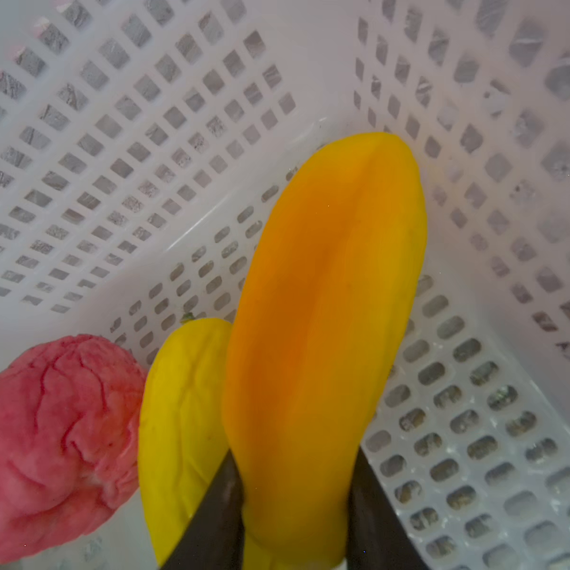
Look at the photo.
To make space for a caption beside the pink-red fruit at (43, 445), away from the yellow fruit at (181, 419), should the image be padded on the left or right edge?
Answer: left
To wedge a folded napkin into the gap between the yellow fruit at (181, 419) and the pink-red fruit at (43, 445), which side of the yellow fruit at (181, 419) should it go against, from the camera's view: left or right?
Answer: left
